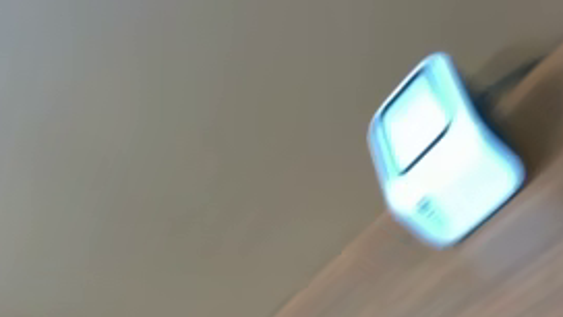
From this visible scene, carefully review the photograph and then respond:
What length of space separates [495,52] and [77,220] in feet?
1.617

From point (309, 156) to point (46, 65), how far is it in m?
0.274

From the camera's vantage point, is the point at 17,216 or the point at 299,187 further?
the point at 17,216

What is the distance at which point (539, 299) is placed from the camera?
1.259 feet

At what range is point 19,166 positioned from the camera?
0.758 meters

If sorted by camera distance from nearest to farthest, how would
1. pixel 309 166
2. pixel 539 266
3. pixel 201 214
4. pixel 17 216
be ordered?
pixel 539 266 < pixel 309 166 < pixel 201 214 < pixel 17 216

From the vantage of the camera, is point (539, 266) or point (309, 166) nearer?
point (539, 266)

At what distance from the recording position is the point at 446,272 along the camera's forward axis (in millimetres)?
502

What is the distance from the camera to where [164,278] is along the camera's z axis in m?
0.804

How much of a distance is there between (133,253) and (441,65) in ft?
1.446

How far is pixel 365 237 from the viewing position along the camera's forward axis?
0.695 m

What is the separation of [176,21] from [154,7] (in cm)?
2.3

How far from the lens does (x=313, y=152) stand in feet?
2.208

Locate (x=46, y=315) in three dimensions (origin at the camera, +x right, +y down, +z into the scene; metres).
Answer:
(-0.311, 0.210, 0.883)

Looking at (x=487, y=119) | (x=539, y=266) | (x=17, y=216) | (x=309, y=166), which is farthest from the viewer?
(x=17, y=216)

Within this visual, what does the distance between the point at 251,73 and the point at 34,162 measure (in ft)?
0.919

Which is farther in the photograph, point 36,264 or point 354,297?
point 36,264

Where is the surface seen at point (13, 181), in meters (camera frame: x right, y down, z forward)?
(-0.303, 0.027, 0.771)

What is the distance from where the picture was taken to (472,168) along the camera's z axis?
477mm

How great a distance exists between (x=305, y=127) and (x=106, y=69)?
20.1 centimetres

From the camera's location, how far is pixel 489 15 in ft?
1.870

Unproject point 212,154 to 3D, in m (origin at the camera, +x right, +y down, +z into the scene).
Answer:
(-0.070, -0.003, 0.698)

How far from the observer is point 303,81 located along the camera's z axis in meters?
0.636
